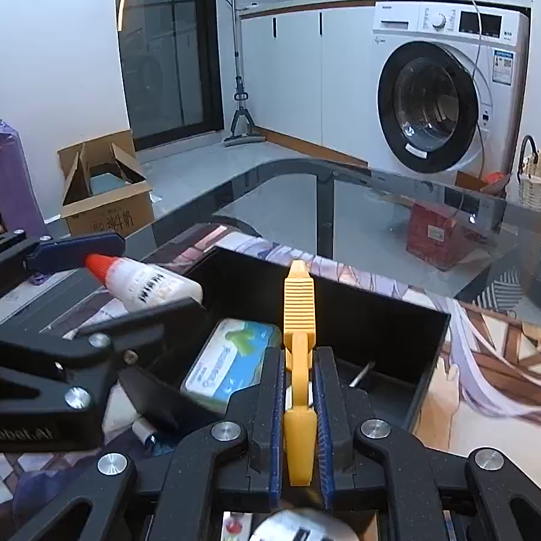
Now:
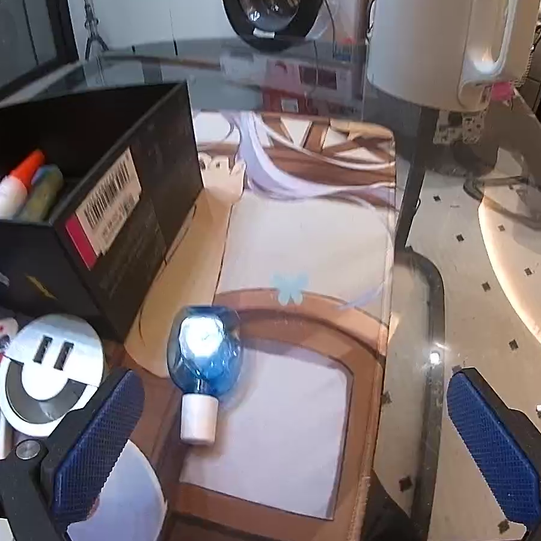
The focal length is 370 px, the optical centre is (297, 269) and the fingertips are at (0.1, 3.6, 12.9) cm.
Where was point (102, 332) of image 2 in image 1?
[358, 532]
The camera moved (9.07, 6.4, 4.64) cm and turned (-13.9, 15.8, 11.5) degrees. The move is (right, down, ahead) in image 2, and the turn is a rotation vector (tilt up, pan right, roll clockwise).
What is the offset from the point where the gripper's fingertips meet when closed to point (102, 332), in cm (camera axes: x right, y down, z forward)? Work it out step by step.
In image 1: (358, 532)
Lens distortion: too large to triangulate
Estimated depth ≈ 15.0 cm
Right of the camera ≈ -8.9 cm
Down from the camera ≈ 2.9 cm
Offset = (right, down, depth) - fingertips = (-8.9, 2.9, 15.0) - (0.1, 3.6, 12.9) = (-9.0, -0.7, 2.1) cm
Between the fingers? no
